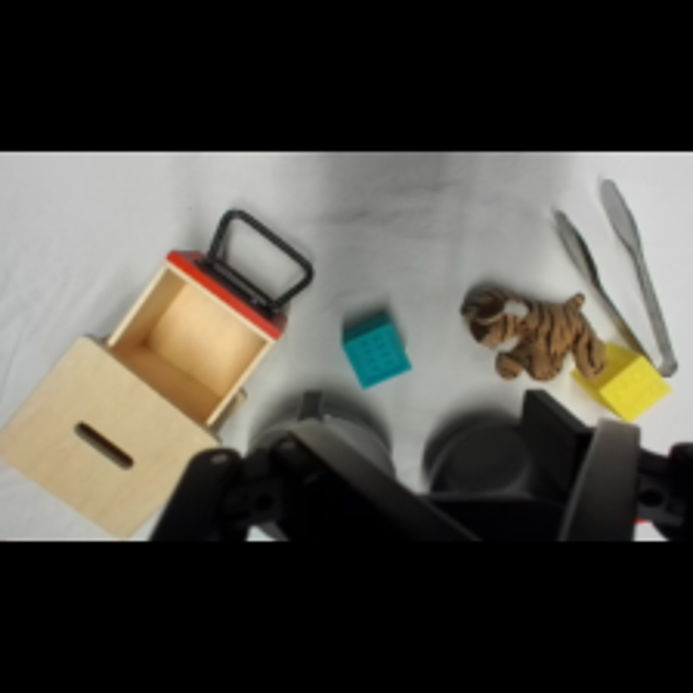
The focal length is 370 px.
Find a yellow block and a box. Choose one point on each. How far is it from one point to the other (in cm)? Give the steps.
Yellow block: pixel (626, 385), depth ≈ 40.1 cm
Box: pixel (91, 437), depth ≈ 35.5 cm
Difference across the image ≈ 54.4 cm
Depth difference = 40.1 − 35.5 = 4.6 cm
Distance = √(difference across the image² + depth difference²) = √(54.4² + 4.6²) = 54.6 cm
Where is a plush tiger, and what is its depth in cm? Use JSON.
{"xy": [533, 332], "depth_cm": 38.1}
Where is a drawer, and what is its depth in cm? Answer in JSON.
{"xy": [190, 344], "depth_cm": 42.3}
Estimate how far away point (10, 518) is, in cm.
48.8
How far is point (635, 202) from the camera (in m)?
0.395
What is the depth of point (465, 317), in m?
0.412
